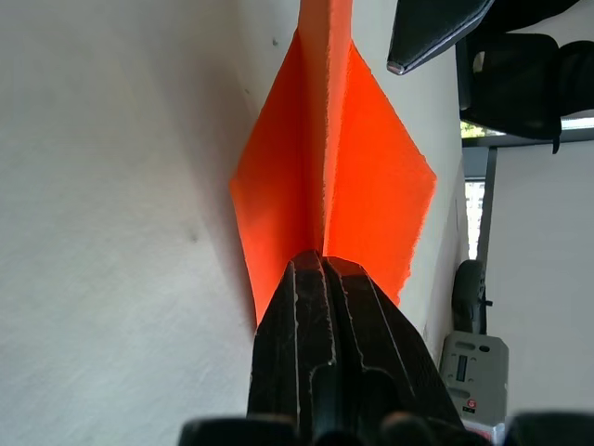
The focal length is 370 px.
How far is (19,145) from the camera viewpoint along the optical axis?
0.227ft

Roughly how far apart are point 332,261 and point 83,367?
0.063 m

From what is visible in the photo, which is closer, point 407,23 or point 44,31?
point 44,31

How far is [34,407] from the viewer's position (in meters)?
0.072

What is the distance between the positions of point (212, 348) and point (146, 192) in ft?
0.178

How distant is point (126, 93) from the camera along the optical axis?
8.8cm

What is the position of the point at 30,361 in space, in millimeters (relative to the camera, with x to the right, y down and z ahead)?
(-54, 28, 71)

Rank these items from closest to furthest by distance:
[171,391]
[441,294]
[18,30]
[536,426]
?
[536,426] → [18,30] → [171,391] → [441,294]

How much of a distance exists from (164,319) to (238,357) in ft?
0.125

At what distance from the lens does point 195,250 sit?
4.24 inches

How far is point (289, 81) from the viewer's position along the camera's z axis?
0.107 m

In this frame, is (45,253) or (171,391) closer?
(45,253)

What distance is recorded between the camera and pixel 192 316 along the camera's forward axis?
107 millimetres

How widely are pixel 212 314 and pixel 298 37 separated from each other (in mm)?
88

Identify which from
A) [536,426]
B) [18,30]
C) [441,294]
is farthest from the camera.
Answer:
[441,294]

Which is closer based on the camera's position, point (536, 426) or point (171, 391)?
point (536, 426)

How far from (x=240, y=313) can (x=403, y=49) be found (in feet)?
0.338

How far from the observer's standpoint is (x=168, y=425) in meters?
0.101

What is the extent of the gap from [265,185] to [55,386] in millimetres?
74

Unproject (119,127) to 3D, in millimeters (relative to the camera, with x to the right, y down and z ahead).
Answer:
(-44, -23, 87)

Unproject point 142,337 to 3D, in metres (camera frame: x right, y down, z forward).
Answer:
(-0.041, 0.030, 0.093)

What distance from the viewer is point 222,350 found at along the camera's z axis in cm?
11.9

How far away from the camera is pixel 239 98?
0.403 feet
